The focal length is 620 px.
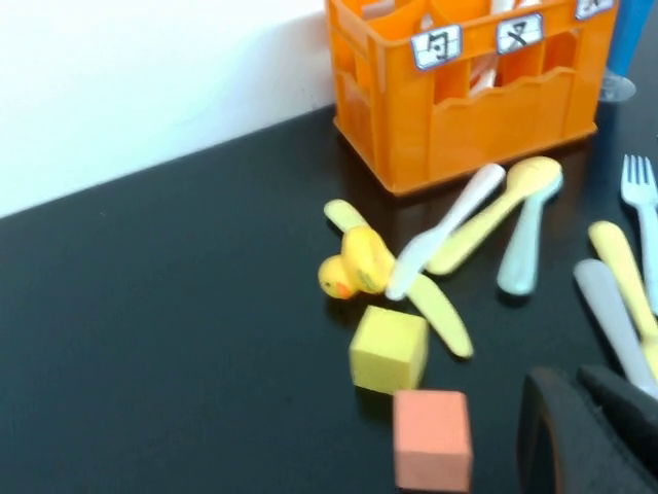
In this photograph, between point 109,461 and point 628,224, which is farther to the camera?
point 628,224

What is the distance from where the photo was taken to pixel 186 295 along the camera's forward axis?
1.456ft

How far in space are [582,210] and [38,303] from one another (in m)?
0.410

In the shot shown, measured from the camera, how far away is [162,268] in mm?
469

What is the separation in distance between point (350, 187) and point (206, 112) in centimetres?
16.0

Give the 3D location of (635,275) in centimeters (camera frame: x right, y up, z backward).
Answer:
(20.8, -1.3, -41.9)

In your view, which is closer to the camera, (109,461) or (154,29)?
(109,461)

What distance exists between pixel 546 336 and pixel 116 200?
1.198 feet

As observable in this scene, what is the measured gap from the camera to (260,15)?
550mm

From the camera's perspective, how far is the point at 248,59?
0.567 m

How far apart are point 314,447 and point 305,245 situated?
171mm

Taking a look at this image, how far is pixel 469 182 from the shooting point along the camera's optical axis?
0.512 m

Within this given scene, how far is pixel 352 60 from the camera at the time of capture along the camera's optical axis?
1.680 ft

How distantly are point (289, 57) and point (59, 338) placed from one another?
326 mm

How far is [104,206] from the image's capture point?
0.534m

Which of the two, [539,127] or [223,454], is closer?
[223,454]

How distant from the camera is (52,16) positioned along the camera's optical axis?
47.2cm

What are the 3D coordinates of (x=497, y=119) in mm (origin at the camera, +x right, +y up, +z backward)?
(138, 109, -500)

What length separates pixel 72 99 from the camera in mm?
512

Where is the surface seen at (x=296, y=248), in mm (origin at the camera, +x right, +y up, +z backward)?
(-22, 5, -470)

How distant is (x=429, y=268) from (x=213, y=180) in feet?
0.719
